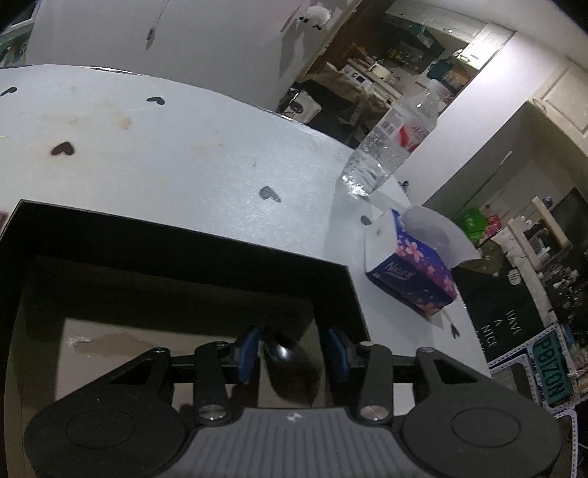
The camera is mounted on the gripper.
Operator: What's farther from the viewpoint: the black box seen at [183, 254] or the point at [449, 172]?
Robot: point at [449, 172]
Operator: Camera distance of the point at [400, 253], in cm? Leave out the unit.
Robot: 26.7
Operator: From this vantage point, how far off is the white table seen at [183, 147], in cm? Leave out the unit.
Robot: 26.5
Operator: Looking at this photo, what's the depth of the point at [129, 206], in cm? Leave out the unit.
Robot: 19.0
